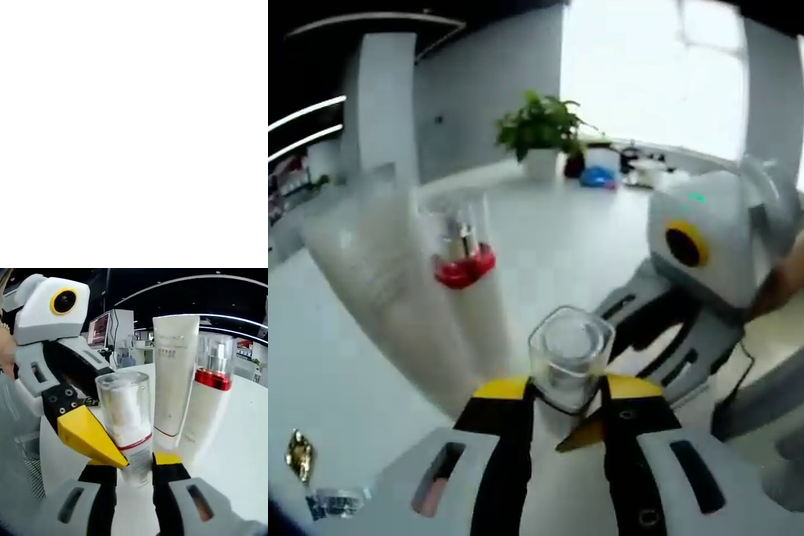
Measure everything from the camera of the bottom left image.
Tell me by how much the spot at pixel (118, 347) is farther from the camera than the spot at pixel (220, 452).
3.96 m.

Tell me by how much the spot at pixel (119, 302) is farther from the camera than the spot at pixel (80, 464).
3.03 m.

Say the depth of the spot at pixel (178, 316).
Somewhere near 0.10 m.

